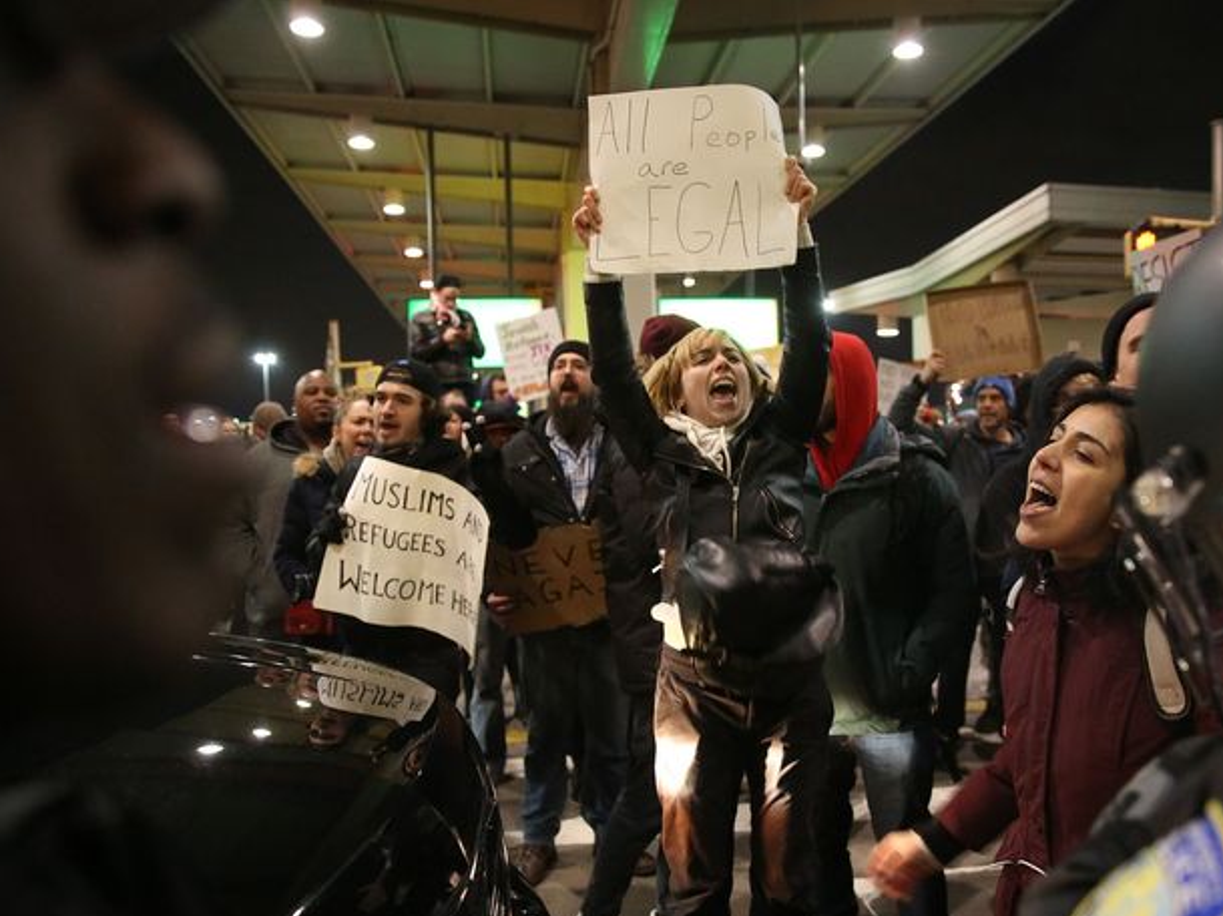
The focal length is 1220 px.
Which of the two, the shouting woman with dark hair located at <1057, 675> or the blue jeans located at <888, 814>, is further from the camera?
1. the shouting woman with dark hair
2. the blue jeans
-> 2.
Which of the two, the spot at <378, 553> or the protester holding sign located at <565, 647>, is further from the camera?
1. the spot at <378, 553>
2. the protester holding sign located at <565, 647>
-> 2.
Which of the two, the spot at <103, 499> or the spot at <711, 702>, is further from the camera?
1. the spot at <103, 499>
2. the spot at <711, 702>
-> 2.
